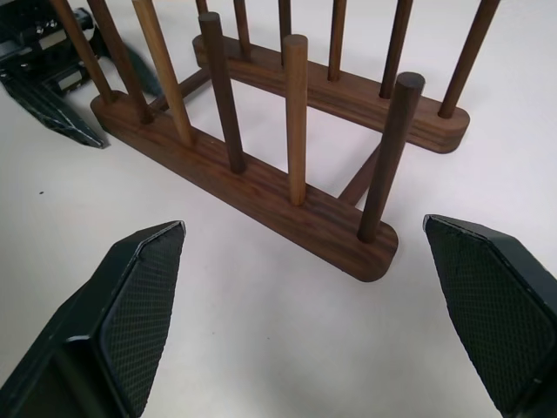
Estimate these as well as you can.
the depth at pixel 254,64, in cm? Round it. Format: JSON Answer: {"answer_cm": 27}
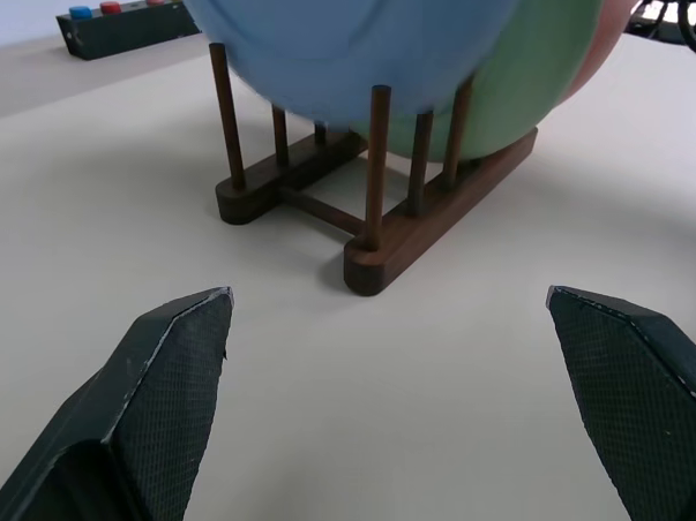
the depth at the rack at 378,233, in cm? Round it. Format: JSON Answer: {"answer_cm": 22}
